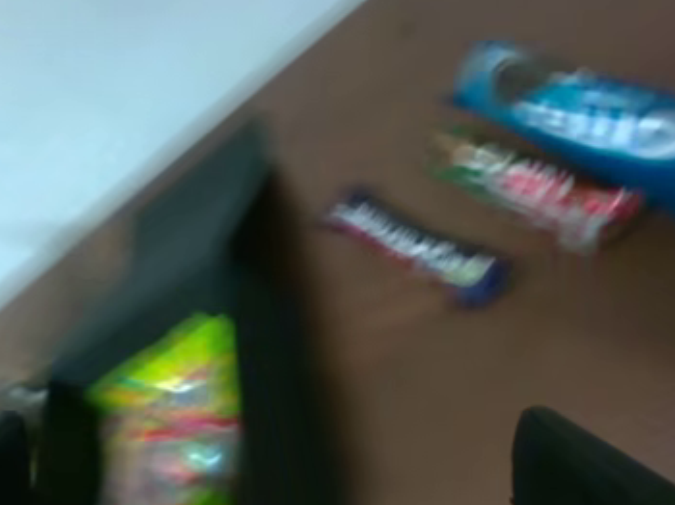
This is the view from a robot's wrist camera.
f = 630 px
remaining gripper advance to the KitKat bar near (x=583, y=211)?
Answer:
0.208 metres.
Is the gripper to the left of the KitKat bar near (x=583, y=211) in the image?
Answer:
Yep.
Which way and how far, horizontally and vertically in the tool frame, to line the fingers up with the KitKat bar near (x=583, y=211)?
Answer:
Right 0.154 metres, then down 0.045 metres.
